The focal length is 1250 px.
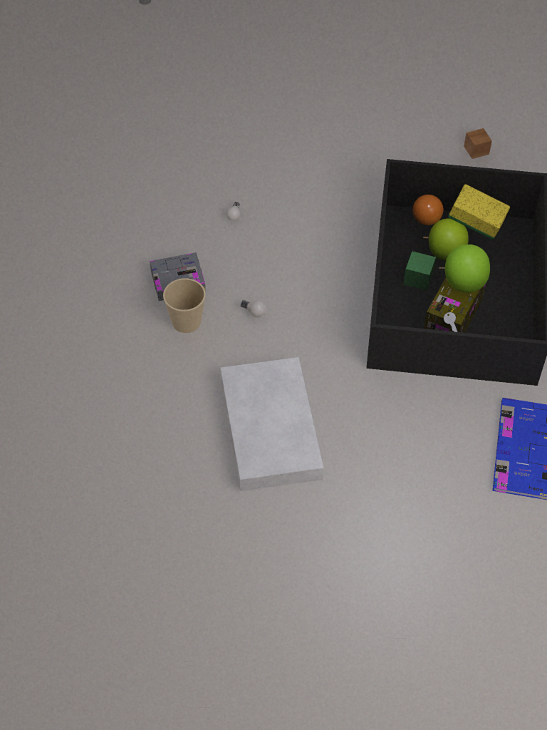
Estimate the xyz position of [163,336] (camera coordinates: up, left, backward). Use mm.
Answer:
(52, 197, -2244)

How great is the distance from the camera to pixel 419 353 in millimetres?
2151

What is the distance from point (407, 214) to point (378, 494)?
24.60 inches

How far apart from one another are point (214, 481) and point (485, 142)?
3.019ft

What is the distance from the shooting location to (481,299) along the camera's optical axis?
228.0cm

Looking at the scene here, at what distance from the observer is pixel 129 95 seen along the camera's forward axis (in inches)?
102.87

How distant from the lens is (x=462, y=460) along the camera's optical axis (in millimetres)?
2095

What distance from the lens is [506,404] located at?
215.0 centimetres

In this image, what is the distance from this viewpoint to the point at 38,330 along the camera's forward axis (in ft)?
7.380

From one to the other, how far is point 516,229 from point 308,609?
88.8cm

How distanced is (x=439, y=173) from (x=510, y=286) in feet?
0.823

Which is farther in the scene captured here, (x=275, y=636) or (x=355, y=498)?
(x=355, y=498)

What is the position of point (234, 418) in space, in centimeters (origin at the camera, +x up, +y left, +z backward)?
(-8.9, 6.5, -209.6)

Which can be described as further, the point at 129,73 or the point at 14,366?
the point at 129,73

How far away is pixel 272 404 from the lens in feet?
6.931

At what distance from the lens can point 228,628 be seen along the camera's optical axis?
6.283 ft

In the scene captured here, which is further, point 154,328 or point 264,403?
point 154,328
